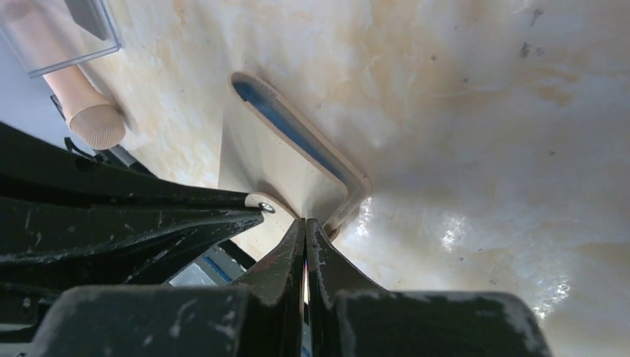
Looking through the camera, point x=310, y=118 is about 14 centimeters away.
The estimated depth of point x=133, y=263 from the camera is 14 centimeters.
Seen from the camera, point x=614, y=203 lies at a depth of 8 centimeters.
From the lens, point x=402, y=188 is about 12 centimeters away.
